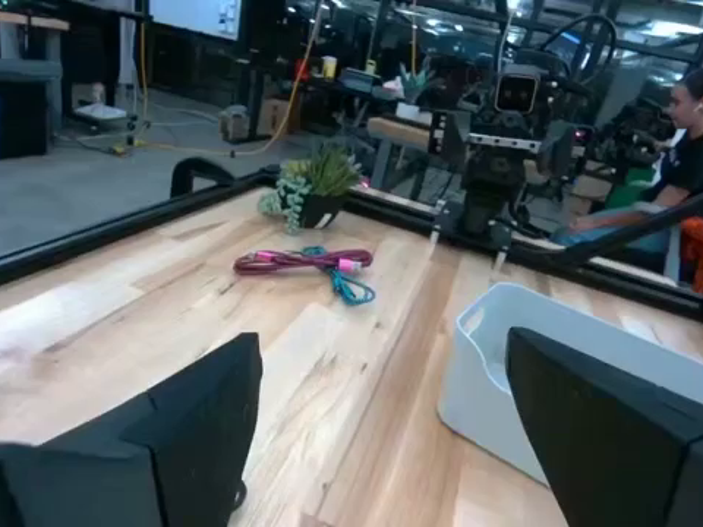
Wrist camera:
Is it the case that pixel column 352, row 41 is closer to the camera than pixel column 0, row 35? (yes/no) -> no
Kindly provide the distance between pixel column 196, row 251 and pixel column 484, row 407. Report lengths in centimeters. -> 35.8
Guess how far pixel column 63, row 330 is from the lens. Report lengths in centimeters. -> 36.5
